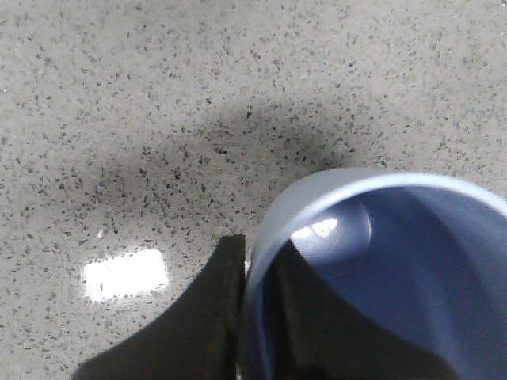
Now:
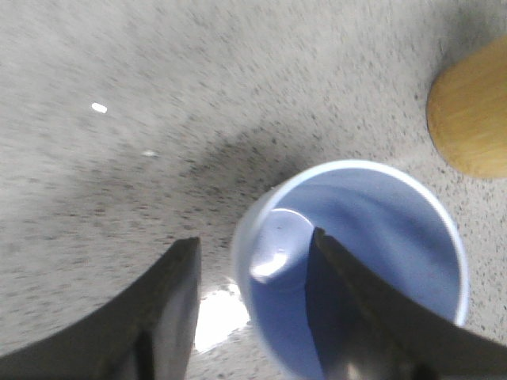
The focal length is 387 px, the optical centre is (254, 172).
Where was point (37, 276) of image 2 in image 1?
[368, 79]
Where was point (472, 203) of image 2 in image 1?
out of view
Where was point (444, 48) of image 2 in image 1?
out of view
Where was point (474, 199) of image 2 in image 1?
out of view
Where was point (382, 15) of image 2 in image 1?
out of view
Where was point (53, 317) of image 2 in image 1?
[369, 124]
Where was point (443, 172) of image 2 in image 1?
out of view
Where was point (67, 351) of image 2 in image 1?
on the gripper
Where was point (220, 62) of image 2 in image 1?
out of view
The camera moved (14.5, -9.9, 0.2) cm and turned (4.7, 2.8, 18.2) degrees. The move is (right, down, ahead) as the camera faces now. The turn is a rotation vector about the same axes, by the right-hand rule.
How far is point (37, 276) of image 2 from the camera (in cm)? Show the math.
In image 1: (368, 79)
Lens distortion: small
Without the rotation = (368, 79) rotated by (-4.7, -2.8, -18.2) degrees = (317, 85)
Disparity in x = 317 - 37 = 280 px
Pixels from centre = 317 - 254 = 63 px
Depth = (focal length · move right - pixels from centre · move ahead) / disparity = (387 · 14.5 - 63 · 0.2) / 280 = (5611.5 - 12.6) / 280 = 5598.9 / 280 = 20.0 cm
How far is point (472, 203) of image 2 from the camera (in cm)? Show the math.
In image 1: out of view, so can't triangulate
Depth by eye ≈ 25.3 cm
